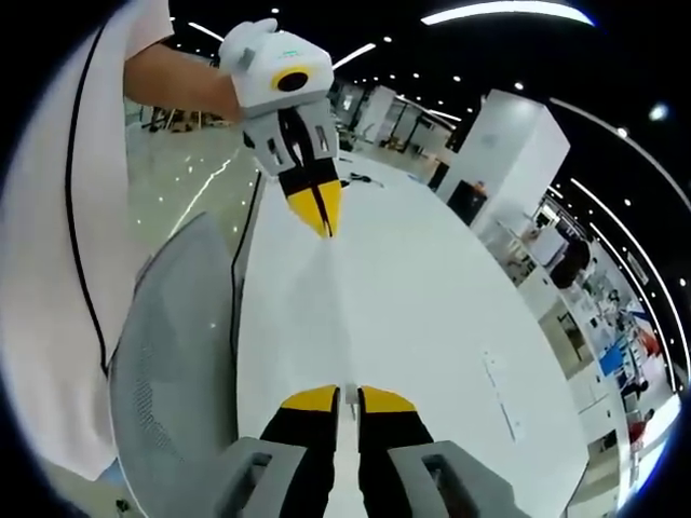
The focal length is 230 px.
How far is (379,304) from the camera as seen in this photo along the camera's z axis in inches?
20.21

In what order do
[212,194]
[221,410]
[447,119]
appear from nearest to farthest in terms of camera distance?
[221,410], [212,194], [447,119]

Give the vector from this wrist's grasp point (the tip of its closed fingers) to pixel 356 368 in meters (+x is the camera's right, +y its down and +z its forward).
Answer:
(0.007, 0.106, 0.251)

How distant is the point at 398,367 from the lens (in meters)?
0.409

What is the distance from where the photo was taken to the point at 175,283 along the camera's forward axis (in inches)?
9.99

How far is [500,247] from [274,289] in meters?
2.989

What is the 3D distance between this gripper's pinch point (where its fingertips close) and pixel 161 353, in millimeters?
237

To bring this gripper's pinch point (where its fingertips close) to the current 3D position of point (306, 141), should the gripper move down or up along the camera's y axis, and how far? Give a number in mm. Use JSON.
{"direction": "up", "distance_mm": 169}

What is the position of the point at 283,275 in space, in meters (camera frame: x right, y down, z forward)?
(-0.133, -0.002, 0.472)

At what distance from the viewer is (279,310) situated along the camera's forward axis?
1.343ft

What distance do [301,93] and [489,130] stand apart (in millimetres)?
3421

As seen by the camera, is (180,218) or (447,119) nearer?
(180,218)

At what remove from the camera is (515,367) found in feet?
1.700

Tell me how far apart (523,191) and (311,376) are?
3.058 metres

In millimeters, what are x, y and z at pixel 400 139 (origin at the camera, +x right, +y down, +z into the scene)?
(1398, -3576, 5063)

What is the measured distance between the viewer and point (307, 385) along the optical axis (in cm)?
32.6

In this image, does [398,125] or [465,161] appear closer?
[465,161]

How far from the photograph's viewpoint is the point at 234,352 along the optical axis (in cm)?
33.5

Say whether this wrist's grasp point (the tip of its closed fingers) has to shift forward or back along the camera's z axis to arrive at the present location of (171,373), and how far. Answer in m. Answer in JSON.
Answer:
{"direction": "forward", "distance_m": 0.061}

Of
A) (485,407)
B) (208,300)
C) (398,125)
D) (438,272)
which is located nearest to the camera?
(208,300)

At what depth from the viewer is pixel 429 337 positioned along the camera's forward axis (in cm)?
49.3

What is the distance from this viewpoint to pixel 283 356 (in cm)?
34.7

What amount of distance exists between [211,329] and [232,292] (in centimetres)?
10.3

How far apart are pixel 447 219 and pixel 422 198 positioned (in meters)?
0.235

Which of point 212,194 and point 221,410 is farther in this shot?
point 212,194

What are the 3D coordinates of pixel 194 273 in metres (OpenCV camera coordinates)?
(-0.237, -0.005, 0.301)

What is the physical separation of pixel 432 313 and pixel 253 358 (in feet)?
1.440
